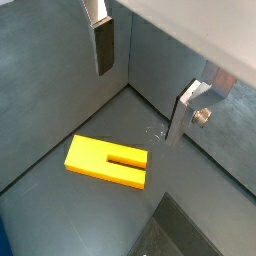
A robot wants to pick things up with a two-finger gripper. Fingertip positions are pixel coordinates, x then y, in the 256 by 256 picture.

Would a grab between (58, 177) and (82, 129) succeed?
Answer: No

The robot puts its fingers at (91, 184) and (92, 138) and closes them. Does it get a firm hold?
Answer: Yes

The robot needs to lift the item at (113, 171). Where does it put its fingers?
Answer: [[101, 187], [111, 142]]

